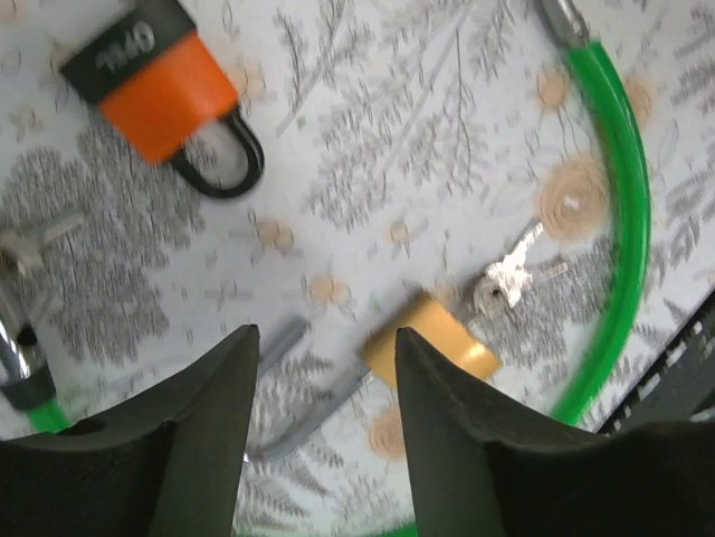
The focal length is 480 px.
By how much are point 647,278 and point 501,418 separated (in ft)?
0.73

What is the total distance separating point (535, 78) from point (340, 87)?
8.4 centimetres

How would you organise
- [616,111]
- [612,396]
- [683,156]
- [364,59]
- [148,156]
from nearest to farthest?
[148,156], [364,59], [616,111], [683,156], [612,396]

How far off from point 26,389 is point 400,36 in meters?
0.21

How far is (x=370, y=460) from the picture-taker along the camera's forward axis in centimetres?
26.4

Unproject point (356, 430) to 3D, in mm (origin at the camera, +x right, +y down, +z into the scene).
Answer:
(-1, 86, 254)

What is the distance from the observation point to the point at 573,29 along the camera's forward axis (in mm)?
200

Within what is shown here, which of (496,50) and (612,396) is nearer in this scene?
(496,50)

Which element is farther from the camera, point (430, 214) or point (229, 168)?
point (430, 214)

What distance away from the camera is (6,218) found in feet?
0.59

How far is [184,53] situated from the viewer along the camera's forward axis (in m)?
0.16

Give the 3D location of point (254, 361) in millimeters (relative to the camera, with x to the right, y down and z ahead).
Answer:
(-31, 28, 140)

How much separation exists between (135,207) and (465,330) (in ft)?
0.51

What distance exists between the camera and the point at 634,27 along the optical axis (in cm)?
20.9

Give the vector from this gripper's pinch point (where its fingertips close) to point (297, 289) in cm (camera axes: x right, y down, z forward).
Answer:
(-1.8, -1.1, 6.9)

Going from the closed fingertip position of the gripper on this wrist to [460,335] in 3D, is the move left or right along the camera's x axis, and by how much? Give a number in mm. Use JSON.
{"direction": "right", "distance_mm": 58}

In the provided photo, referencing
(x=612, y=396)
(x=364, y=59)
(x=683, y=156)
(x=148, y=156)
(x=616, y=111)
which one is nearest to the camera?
(x=148, y=156)

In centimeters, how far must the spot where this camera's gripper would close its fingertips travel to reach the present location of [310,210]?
7.3

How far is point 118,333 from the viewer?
0.677 feet

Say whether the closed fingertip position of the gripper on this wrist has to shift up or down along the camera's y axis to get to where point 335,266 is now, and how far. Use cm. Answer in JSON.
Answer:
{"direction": "up", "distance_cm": 2.1}

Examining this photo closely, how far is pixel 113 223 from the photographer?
0.621ft

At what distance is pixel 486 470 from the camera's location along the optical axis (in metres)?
0.06

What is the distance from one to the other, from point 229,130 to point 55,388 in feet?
0.46

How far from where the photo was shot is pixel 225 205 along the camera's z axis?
197mm

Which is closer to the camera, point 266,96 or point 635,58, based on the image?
point 266,96

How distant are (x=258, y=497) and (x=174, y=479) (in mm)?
210

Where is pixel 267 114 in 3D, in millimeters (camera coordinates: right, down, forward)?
(-36, -60, 188)
